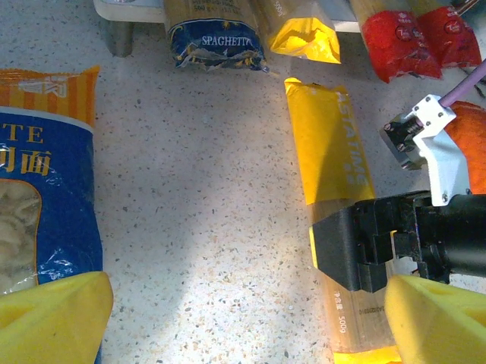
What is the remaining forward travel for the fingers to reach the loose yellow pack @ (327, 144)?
around 21.9 cm
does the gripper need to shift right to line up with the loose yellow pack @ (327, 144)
yep
